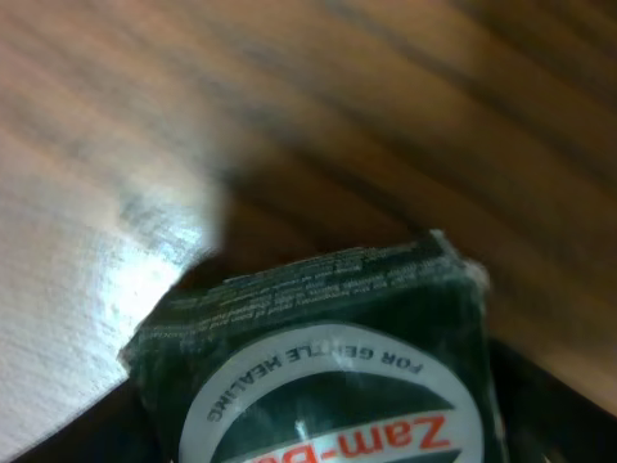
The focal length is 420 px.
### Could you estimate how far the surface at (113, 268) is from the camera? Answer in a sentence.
From the viewpoint of this photo, the surface at (113, 268) is 9.6cm away.

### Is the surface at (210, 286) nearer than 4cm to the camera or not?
No

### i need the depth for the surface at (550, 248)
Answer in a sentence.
Relative to the camera, the surface at (550, 248) sits at a depth of 9.0cm.

